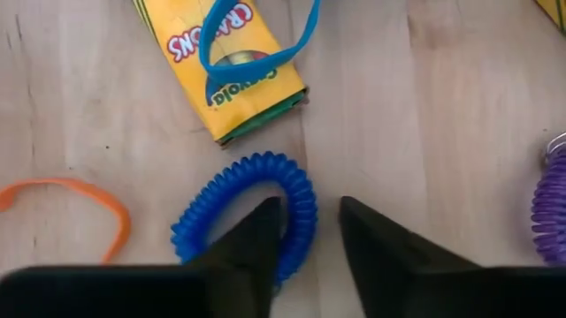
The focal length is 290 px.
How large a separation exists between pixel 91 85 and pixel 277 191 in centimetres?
8.0

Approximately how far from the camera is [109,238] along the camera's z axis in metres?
0.105

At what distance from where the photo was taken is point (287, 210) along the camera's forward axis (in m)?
0.096

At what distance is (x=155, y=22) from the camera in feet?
0.301

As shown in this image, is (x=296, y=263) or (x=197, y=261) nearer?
(x=197, y=261)

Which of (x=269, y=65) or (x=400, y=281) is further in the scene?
(x=269, y=65)

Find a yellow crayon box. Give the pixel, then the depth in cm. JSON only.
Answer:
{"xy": [239, 61], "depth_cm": 8.9}

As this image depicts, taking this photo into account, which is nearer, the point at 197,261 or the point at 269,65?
the point at 197,261

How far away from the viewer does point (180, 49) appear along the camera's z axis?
0.089 m

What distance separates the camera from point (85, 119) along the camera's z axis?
10.5 centimetres

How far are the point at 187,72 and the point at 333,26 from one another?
0.182 ft

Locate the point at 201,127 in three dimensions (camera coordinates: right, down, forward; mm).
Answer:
(-31, -13, 105)

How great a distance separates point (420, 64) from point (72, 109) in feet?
0.427

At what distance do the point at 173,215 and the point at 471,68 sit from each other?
122 millimetres

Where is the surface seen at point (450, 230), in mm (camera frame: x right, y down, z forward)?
(60, 25, 103)

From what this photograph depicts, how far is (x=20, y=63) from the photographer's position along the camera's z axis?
0.347ft

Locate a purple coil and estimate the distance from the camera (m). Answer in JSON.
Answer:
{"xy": [552, 203], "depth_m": 0.101}

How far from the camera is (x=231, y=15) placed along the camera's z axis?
90 millimetres

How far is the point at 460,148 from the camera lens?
0.104 meters
